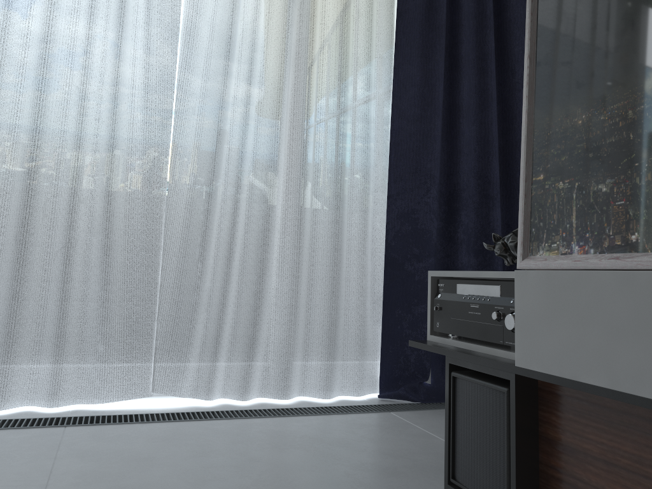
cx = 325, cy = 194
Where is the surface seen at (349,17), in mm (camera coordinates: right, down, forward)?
(101, -752, 2391)

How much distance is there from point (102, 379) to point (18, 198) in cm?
67

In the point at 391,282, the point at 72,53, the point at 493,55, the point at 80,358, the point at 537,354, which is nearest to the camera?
the point at 537,354

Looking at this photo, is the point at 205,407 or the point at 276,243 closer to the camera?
the point at 205,407

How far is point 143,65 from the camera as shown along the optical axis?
82.4 inches

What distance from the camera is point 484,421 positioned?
3.88 ft

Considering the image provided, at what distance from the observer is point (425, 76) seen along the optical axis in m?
2.51

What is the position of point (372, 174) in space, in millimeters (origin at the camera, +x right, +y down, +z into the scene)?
(198, -84, 2410)

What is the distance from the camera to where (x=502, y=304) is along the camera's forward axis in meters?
1.26

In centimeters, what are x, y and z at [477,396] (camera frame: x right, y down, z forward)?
(33, 44, 121)

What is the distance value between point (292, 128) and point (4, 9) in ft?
3.62

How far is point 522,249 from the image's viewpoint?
3.69 ft

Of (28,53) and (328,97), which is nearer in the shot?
(28,53)

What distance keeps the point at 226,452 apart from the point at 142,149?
1.10m

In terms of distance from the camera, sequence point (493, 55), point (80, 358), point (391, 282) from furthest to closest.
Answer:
point (493, 55) > point (391, 282) > point (80, 358)

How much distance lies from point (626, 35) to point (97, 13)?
178 cm

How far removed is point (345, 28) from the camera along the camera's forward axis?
2.36m

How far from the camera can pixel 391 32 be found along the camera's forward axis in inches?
97.3

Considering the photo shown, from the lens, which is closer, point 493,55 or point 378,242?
point 378,242

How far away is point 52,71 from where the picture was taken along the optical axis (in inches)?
77.4

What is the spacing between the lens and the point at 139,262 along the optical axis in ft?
6.62

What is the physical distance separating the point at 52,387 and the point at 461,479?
4.41ft

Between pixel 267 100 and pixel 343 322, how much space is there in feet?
3.11
